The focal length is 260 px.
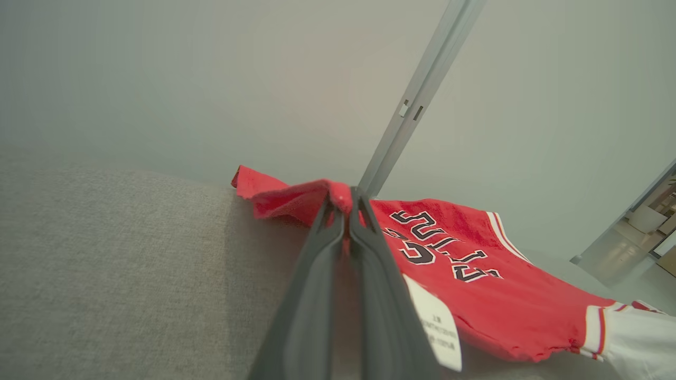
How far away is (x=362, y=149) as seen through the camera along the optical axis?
2.072ft

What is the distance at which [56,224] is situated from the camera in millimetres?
148

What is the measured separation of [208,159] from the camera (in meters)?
0.567

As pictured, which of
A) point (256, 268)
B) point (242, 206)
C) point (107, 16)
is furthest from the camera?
point (107, 16)

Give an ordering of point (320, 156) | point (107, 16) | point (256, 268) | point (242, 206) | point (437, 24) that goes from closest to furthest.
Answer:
1. point (256, 268)
2. point (242, 206)
3. point (107, 16)
4. point (437, 24)
5. point (320, 156)

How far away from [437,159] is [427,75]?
0.222m

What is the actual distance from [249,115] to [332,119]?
0.575 feet

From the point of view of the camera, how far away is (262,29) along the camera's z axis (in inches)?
17.65

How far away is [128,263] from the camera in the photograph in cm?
14.8

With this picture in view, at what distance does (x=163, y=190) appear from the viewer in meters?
0.206

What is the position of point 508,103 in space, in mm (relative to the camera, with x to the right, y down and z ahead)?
(409, -185, 610)

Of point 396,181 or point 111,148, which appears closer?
point 111,148

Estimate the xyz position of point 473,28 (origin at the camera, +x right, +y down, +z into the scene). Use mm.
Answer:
(269, -303, 504)

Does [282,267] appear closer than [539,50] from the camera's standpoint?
Yes

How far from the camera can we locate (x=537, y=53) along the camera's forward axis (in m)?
0.546

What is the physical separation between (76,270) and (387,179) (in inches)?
24.79

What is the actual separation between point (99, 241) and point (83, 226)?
0.017 m

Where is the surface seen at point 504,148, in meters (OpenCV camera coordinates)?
(0.443, -0.089, 0.683)

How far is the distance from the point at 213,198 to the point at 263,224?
0.048 meters

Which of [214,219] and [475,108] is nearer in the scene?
[214,219]

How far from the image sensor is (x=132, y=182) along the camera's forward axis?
19.9 centimetres

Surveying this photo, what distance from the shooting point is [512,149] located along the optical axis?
0.689 m

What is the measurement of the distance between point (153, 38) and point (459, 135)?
0.663 metres
